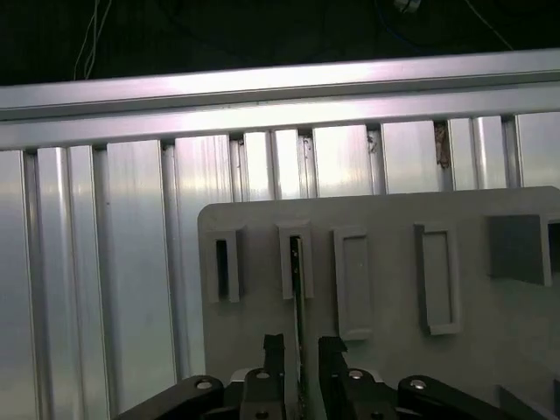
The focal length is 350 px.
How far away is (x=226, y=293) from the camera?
17.2cm

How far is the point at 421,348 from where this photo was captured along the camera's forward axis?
7.47 inches

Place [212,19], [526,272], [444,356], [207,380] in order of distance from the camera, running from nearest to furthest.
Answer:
[207,380], [526,272], [444,356], [212,19]

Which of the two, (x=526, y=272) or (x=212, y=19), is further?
(x=212, y=19)

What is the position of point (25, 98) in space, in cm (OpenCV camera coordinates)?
(-14.5, -6.7, 19.7)

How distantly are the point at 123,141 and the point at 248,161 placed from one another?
2.89 inches

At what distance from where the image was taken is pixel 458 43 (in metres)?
1.032

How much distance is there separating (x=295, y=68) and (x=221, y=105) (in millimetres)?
48

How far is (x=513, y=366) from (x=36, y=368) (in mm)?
268

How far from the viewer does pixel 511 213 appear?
0.192m

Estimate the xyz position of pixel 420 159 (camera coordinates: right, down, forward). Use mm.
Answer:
(82, -32, 200)

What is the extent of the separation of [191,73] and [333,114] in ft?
0.281

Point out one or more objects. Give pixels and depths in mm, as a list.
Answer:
- gray holder (395, 359): 190 mm
- memory stick (297, 297): 185 mm

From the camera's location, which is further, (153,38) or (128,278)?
(153,38)

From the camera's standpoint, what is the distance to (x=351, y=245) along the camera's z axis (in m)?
0.182

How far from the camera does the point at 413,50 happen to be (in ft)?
3.377

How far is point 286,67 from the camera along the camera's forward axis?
7.87 inches

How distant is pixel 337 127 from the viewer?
0.658 ft
